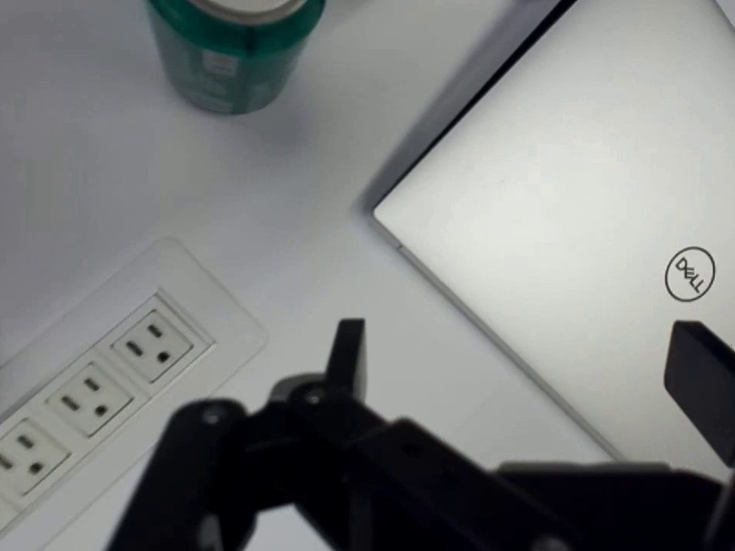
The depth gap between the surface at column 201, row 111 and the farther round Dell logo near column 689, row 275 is 7.0 cm.
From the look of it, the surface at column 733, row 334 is 37.9 cm from the camera.
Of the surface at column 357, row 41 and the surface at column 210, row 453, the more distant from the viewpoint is the surface at column 357, row 41.
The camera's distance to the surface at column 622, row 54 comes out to 33.2 cm.
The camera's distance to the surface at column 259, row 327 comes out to 30.8 cm.
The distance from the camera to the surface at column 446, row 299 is 33.4 cm.
